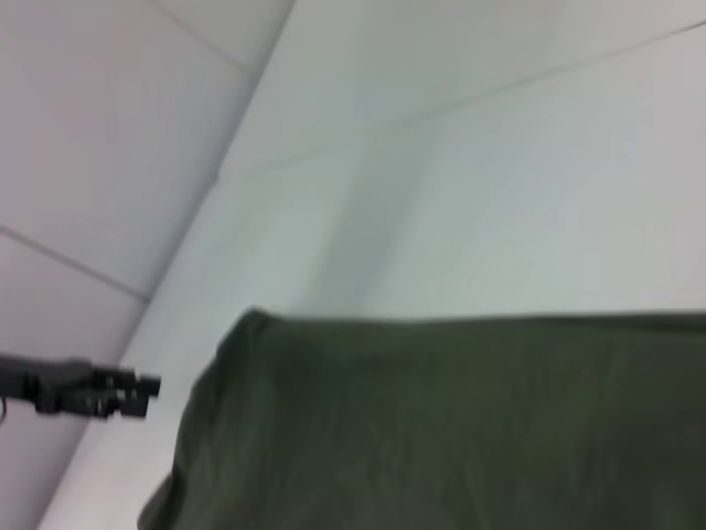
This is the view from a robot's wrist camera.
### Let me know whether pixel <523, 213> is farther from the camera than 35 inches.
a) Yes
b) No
b

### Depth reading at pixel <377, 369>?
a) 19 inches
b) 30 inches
a

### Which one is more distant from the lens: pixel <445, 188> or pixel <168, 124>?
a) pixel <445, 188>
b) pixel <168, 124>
b

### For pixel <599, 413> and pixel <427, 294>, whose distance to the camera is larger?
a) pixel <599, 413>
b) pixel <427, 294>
b

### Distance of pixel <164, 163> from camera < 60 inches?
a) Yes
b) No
a

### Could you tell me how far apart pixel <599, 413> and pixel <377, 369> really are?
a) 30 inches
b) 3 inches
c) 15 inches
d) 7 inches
d

